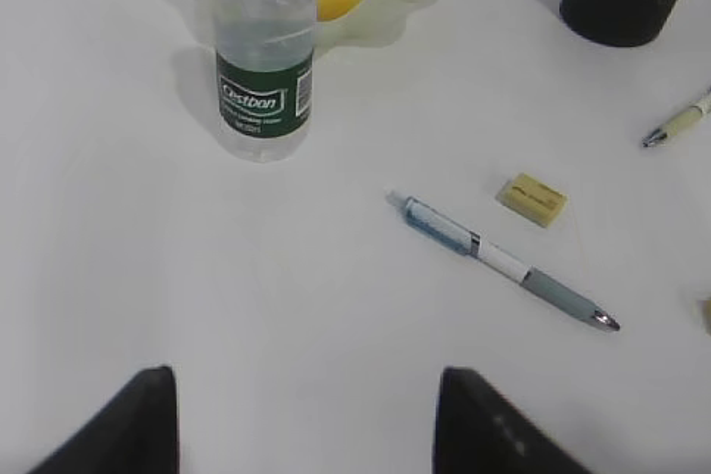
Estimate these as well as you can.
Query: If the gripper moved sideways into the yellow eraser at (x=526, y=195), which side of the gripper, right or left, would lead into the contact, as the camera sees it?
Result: right
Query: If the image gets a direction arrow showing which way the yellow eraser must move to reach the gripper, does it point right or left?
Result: left
